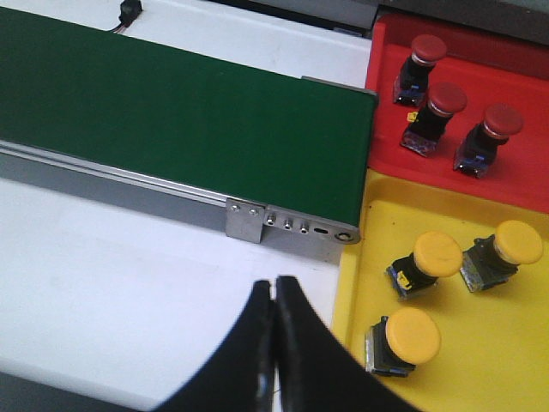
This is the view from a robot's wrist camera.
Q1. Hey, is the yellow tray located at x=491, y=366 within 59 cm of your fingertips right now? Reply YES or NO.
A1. YES

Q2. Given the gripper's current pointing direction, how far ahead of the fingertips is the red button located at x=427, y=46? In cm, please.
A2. 38 cm

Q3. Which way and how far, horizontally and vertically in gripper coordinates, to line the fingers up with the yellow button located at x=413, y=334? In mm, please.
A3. 93 mm to the right, then 120 mm down

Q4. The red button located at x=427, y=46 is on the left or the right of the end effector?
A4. Right

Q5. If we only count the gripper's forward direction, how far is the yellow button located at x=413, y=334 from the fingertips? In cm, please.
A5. 14 cm

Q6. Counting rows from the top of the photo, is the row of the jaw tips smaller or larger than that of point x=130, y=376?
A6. Smaller

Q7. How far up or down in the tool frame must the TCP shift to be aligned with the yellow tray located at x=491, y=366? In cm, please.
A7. 19 cm down

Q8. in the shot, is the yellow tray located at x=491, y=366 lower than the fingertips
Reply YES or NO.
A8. YES

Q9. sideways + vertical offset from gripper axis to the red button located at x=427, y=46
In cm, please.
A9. 16 cm to the right, then 6 cm up

